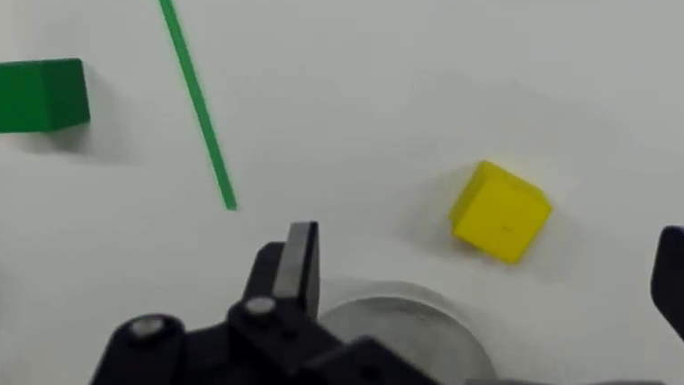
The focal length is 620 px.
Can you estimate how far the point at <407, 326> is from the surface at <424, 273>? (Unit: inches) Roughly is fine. around 2 inches
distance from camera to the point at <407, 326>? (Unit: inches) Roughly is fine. around 19 inches
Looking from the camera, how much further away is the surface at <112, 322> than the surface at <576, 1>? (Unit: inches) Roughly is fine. around 5 inches
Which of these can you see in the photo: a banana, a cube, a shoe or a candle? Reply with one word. Cube
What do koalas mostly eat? Koalas mostly eat eucalyptus leaves.
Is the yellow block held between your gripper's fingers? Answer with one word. No
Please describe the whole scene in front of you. I'm looking down at a white surface with a green block on the left, a yellow block on the right and a thin green strip running down from the top edge. Black gripper parts show at the bottom and right, and there is a round grey object at the bottom of the view, partly hidden by the gripper.
